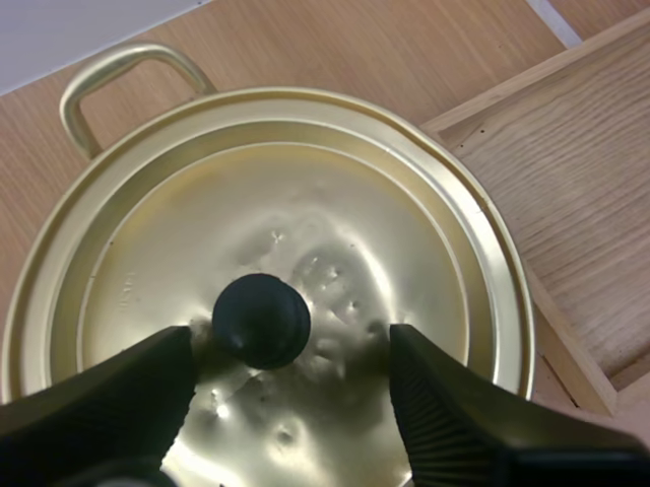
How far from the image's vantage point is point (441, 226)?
14.1cm

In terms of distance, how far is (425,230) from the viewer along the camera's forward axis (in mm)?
140

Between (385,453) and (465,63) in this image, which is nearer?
(385,453)

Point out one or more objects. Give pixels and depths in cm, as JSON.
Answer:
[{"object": "lid", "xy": [306, 194], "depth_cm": 14.2}, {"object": "knob", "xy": [261, 320], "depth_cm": 10.4}]

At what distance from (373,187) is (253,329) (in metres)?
0.070

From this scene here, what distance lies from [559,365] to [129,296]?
0.632ft

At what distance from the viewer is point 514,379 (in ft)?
0.412

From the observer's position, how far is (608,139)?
0.717ft

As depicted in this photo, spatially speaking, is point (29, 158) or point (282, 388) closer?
point (282, 388)

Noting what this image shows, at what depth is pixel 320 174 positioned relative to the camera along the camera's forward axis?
14.6 centimetres

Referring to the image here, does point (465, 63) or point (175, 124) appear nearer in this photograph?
point (175, 124)

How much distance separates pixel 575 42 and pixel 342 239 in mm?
221

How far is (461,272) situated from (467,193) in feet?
0.092

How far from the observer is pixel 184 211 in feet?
0.465

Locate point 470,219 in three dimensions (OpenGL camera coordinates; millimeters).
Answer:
(48, 8, -138)

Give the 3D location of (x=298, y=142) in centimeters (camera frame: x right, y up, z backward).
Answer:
(-1.3, 3.8, -14.9)

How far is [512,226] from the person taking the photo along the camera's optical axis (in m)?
0.206

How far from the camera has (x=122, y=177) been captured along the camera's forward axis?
0.457ft
